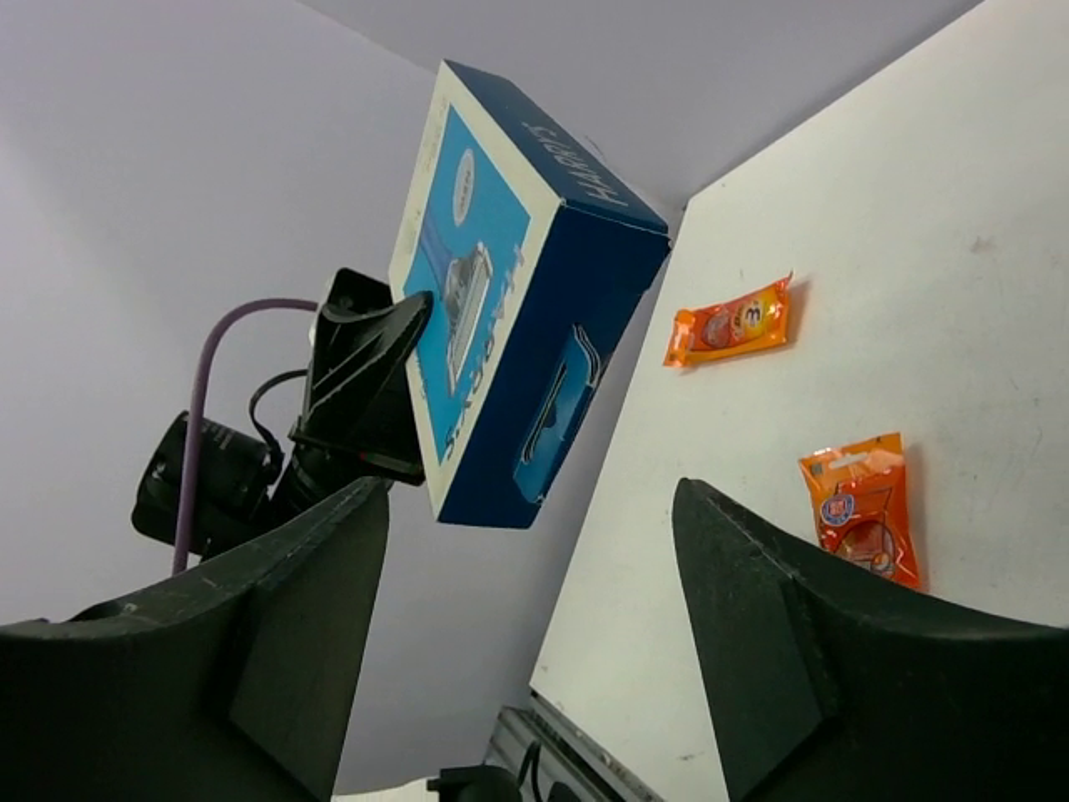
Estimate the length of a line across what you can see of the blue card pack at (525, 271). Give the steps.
Real size ≈ 13.5 cm
Endpoints: (462, 523), (561, 129)
Size in pixels = √((561 − 462)² + (523 − 129)²) = 406 px
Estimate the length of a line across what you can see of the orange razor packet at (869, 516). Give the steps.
Real size ≈ 5.8 cm
Endpoints: (815, 526), (906, 510)
Size in pixels = √((906 − 815)² + (526 − 510)²) = 92 px
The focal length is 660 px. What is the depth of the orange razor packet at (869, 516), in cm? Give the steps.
Depth = focal length × real size ÷ size in pixels = 660 × 5.8 ÷ 92 = 41.6 cm
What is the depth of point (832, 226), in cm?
60.9
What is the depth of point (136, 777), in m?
0.062
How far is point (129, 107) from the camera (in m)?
0.739
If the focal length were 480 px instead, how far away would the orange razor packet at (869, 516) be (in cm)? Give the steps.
Depth = focal length × real size ÷ size in pixels = 480 × 5.8 ÷ 92 = 30.3 cm
